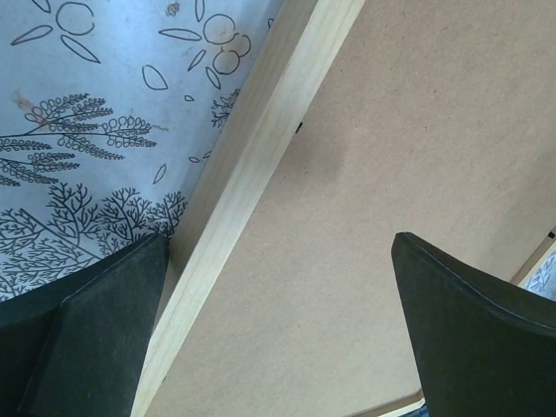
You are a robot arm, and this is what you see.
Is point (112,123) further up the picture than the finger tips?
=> Yes
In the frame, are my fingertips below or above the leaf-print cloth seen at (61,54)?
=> Below
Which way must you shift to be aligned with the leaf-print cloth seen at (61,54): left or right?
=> Left
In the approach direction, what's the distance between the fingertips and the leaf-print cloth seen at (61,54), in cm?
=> 0.8 cm
